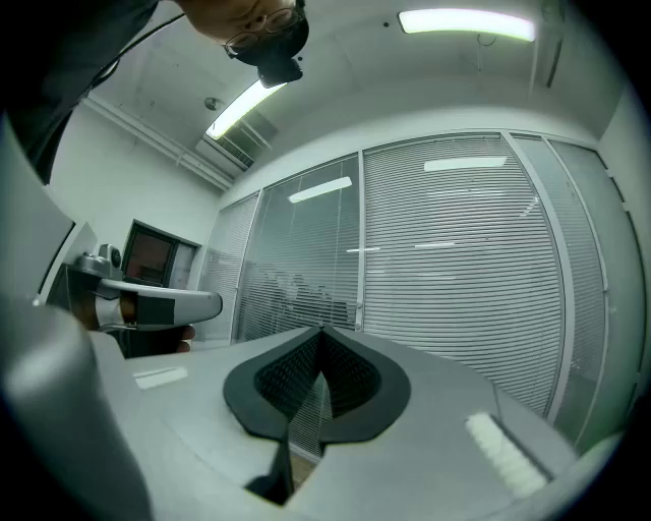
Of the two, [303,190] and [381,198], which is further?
[303,190]

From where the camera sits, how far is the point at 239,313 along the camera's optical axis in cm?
118.2

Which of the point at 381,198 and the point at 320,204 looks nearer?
the point at 381,198

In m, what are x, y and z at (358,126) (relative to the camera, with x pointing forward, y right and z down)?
(1.114, 0.290, -1.171)

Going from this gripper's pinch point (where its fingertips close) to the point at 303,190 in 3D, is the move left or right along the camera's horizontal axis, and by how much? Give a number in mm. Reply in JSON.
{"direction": "left", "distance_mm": 179}

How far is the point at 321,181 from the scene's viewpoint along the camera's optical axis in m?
1.13

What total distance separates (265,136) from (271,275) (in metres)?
2.35

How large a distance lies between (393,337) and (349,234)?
1.925 ft

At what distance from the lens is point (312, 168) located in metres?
1.21

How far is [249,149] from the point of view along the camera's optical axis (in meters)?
2.19

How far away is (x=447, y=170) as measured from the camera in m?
0.68

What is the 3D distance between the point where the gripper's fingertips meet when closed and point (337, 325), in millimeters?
730

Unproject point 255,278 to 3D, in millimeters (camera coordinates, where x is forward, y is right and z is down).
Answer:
(1186, -575, 170)

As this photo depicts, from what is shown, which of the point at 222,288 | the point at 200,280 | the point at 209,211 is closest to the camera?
the point at 222,288

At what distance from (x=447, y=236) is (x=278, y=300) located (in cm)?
105.9

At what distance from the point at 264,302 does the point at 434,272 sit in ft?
3.54

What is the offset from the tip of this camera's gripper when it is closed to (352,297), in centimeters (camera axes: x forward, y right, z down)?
(66.7, 14.3, 15.4)

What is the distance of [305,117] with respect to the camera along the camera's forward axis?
67.54 inches

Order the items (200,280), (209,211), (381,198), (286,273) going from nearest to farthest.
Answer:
(381,198)
(286,273)
(200,280)
(209,211)

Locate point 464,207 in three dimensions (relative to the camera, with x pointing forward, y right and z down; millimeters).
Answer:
(594, 690, -252)

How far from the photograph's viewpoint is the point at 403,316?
2.055 ft

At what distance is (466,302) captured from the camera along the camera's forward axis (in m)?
0.50

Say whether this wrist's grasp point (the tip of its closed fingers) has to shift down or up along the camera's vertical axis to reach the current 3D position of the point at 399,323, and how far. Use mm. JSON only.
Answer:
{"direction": "down", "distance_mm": 244}

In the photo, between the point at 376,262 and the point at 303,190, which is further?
the point at 303,190

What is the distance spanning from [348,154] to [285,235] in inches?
31.50

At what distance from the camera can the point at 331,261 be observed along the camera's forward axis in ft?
2.94

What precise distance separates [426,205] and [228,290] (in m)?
1.70
